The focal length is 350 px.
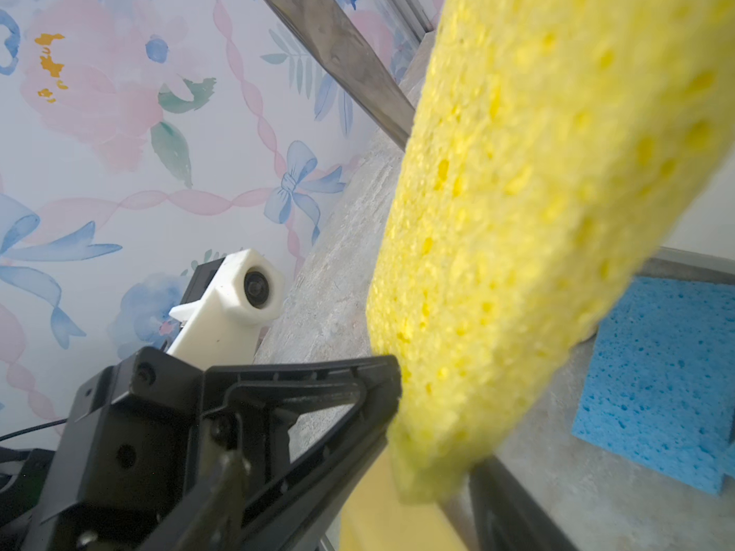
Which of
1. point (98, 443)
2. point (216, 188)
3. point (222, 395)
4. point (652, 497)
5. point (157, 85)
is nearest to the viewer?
point (98, 443)

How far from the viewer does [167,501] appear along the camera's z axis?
0.115 meters

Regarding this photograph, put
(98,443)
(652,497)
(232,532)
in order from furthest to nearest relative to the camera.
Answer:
1. (652,497)
2. (98,443)
3. (232,532)

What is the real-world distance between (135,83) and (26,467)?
458mm

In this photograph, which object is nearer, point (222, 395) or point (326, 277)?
point (222, 395)

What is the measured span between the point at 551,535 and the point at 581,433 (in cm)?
22.6

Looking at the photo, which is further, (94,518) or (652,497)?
(652,497)

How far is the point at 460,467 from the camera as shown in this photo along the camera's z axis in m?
0.093

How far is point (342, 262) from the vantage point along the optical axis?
545mm

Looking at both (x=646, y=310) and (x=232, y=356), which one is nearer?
(x=232, y=356)

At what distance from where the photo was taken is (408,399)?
10.6 cm

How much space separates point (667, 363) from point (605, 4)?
0.268 m

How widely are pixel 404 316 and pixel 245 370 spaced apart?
65 mm

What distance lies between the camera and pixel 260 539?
10.2cm

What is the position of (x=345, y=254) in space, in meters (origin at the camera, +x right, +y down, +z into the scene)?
(-0.038, -0.030, 0.549)

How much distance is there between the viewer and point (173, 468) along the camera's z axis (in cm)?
12.1

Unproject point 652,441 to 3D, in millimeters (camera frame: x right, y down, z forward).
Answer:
(177, 97, 226)

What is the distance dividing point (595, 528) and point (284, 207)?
565 mm

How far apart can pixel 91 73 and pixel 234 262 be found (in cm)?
43.1

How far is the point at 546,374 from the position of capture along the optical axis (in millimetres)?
70

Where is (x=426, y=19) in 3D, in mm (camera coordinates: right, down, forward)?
(113, -467, 680)

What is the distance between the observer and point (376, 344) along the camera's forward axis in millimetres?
144

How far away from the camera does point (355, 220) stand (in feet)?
1.868
